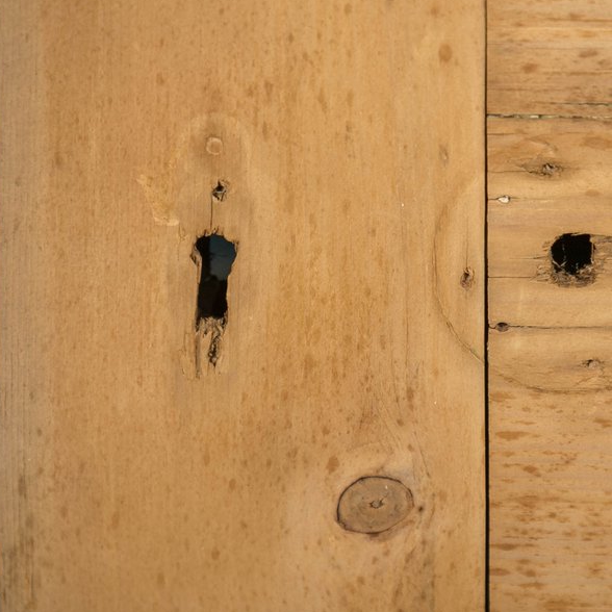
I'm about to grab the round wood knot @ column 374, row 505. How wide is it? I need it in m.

About 0.020 meters

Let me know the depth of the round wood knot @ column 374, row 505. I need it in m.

About 0.215 meters

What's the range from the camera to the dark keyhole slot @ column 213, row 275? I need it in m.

About 0.218 meters

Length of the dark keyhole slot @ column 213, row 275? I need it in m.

About 0.022 meters

